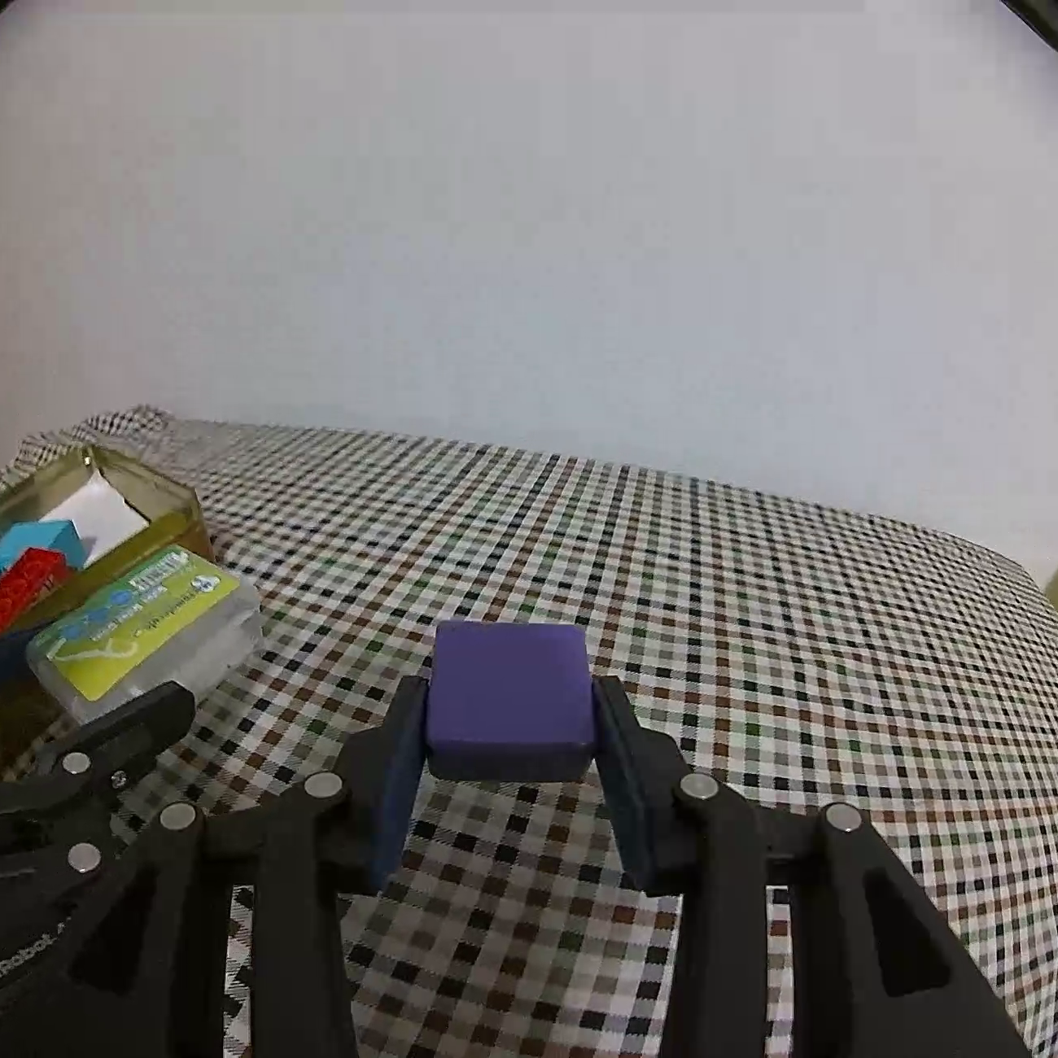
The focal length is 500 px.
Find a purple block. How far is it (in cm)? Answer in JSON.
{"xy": [511, 714], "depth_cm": 11.1}
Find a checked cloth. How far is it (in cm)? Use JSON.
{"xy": [819, 655], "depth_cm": 24.3}
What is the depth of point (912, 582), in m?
0.305
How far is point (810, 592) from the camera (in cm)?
29.1
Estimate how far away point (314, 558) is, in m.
0.301
